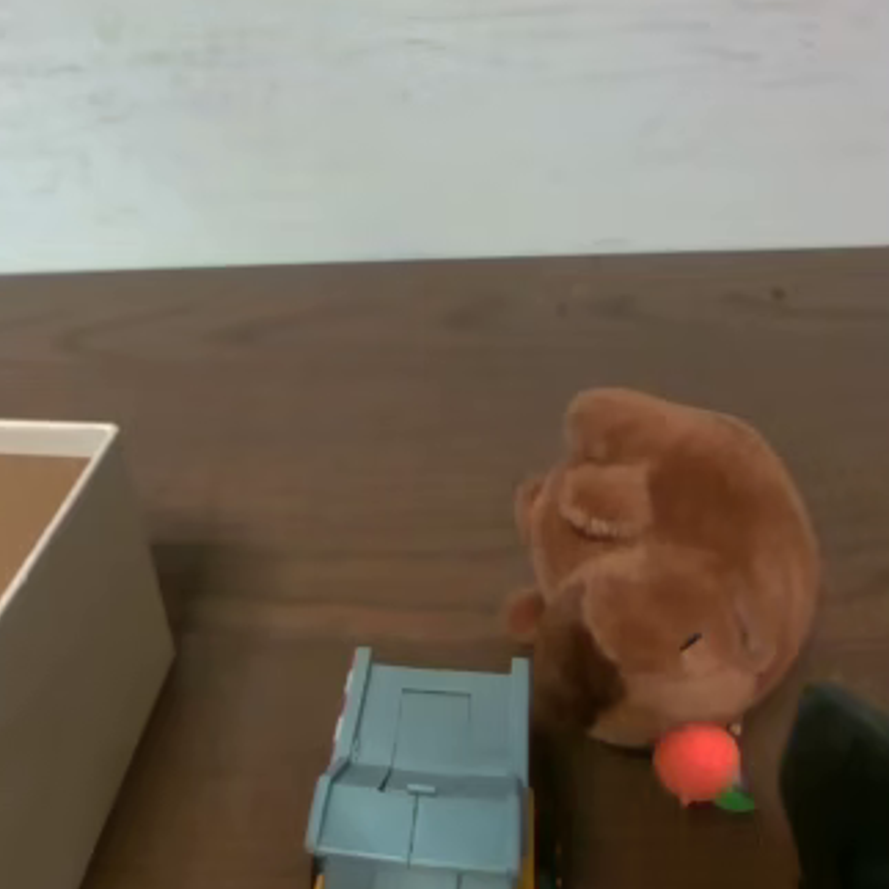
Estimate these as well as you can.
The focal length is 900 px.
Give me the width of the brown plush toy @ (667, 612), please.
=> 8.5 cm.
